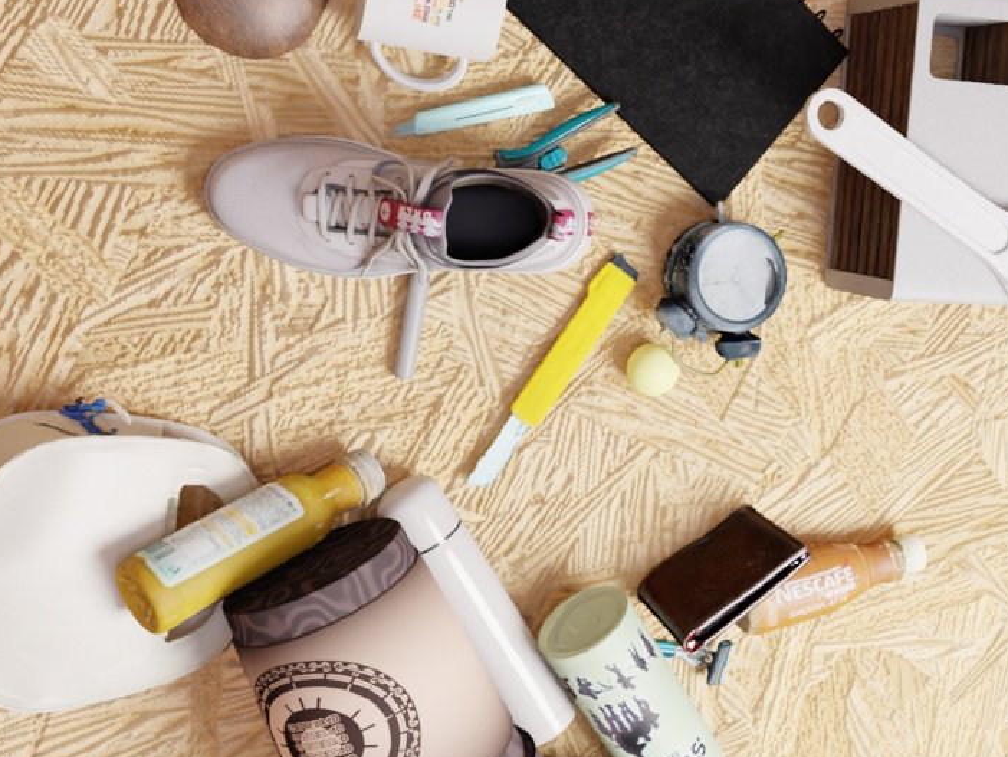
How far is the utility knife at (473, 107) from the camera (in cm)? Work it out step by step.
Opposite edges: (393, 132), (552, 95)
True span parallel to the image plane ≈ 11.7 cm
Span in pixels = √((552 - 393)² + (132 - 95)²) = 163 px
Focal length ≈ 1320 px
Distance = focal length × true span / span in pixels = 1320 × 11.7 / 163 = 94.7 cm
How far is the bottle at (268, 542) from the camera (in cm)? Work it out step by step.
Opposite edges: (126, 608), (376, 461)
True span parallel to the image plane ≈ 19.6 cm
Span in pixels = √((376 - 126)² + (608 - 461)²) = 290 px
Distance = focal length × true span / span in pixels = 1320 × 19.6 / 290 = 89.2 cm
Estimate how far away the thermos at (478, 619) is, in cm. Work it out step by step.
Opposite edges: (397, 483), (560, 733)
True span parallel to the image plane ≈ 22.2 cm
Span in pixels = √((560 - 397)² + (733 - 483)²) = 298 px
Distance = focal length × true span / span in pixels = 1320 × 22.2 / 298 = 98.3 cm
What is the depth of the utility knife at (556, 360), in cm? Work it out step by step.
Opposite edges: (626, 260), (478, 487)
True span parallel to the image plane ≈ 20.3 cm
Span in pixels = √((626 - 478)² + (487 - 260)²) = 271 px
Distance = focal length × true span / span in pixels = 1320 × 20.3 / 271 = 98.9 cm
